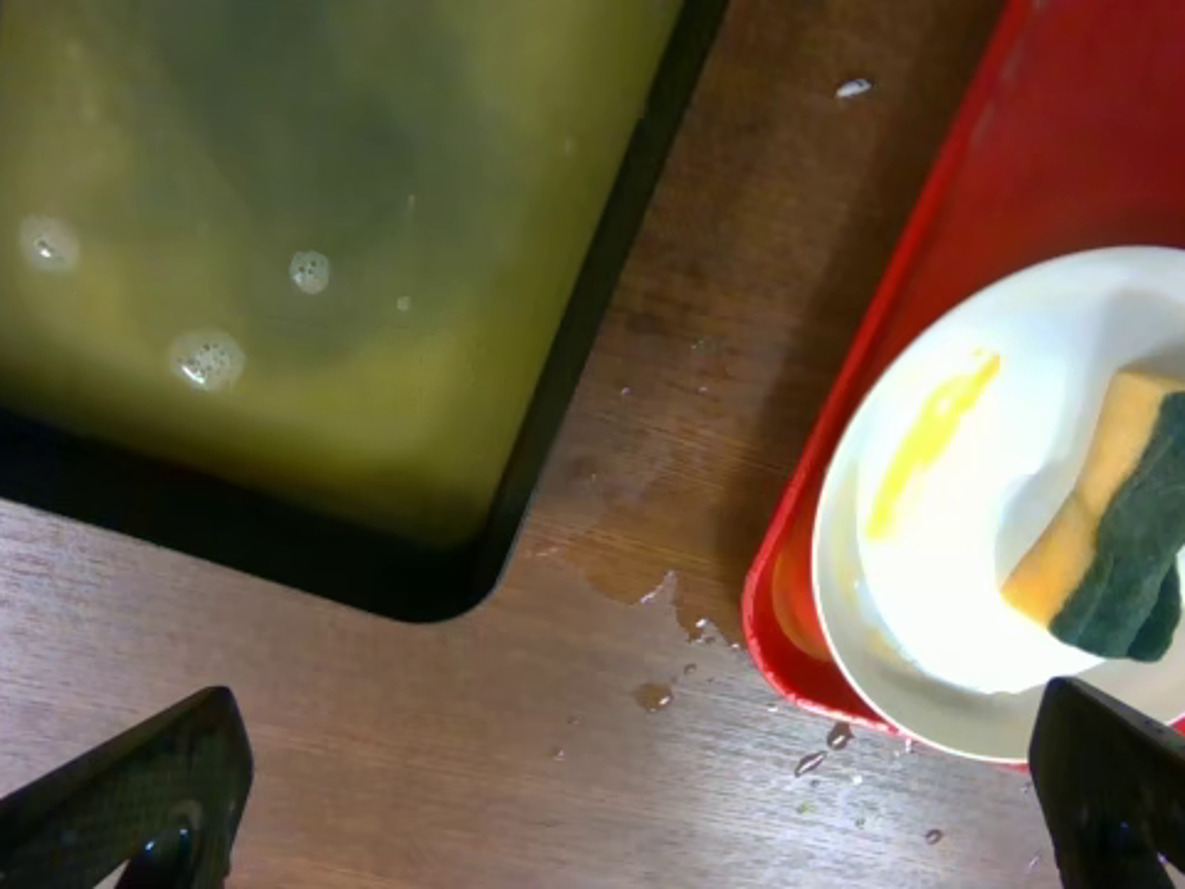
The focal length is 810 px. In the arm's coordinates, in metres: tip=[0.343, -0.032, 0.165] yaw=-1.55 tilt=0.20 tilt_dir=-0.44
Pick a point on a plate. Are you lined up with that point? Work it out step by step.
Plate: at (1156, 309)
Going straight down, the gripper lands at: (597, 401)
Gap right in the picture ≈ 0.186 m
Gap up in the picture ≈ 0.031 m
Picture right, in the arm's axes = (cos(yaw), sin(yaw)) = (cos(-1.55), sin(-1.55)) = (0.021, -1.000)
Picture up, in the arm's axes = (-sin(yaw), cos(yaw)) = (1.000, 0.021)
Move = gap right × picture right + gap up × picture up = 0.186 × (0.021, -1.000) + 0.031 × (1.000, 0.021) = (0.035, -0.185) m
New position = tip + move = (0.343, -0.032) + (0.035, -0.185) = (0.378, -0.217) m
Distance to move = √(0.035² + (-0.185)²) = 0.188 m
Lined up (within 0.02 m)? 0.188 ≥ 0.02, so no
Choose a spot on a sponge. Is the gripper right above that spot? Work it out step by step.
Sponge: at (1178, 448)
Going straight down, the gripper lands at: (597, 401)
Gap right in the picture ≈ 0.181 m
Gap up in the picture ≈ -0.009 m
Picture right, in the arm's axes = (cos(yaw), sin(yaw)) = (cos(-1.55), sin(-1.55)) = (0.021, -1.000)
Picture up, in the arm's axes = (-sin(yaw), cos(yaw)) = (1.000, 0.021)
Move = gap right × picture right + gap up × picture up = 0.181 × (0.021, -1.000) + (-0.009) × (1.000, 0.021) = (-0.005, -0.181) m
New position = tip + move = (0.343, -0.032) + (-0.005, -0.181) = (0.338, -0.213) m
Distance to move = √((-0.005)² + (-0.181)²) = 0.181 m
Lined up (within 0.02 m)? 0.181 ≥ 0.02, so no
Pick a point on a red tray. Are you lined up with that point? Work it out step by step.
Red tray: at (1156, 112)
Going straight down, the gripper lands at: (597, 401)
Gap right in the picture ≈ 0.174 m
Gap up in the picture ≈ 0.092 m
Picture right, in the arm's axes = (cos(yaw), sin(yaw)) = (cos(-1.55), sin(-1.55)) = (0.021, -1.000)
Picture up, in the arm's axes = (-sin(yaw), cos(yaw)) = (1.000, 0.021)
Move = gap right × picture right + gap up × picture up = 0.174 × (0.021, -1.000) + 0.092 × (1.000, 0.021) = (0.096, -0.172) m
New position = tip + move = (0.343, -0.032) + (0.096, -0.172) = (0.439, -0.204) m
Distance to move = √(0.096² + (-0.172)²) = 0.197 m
Lined up (within 0.02 m)? 0.197 ≥ 0.02, so no
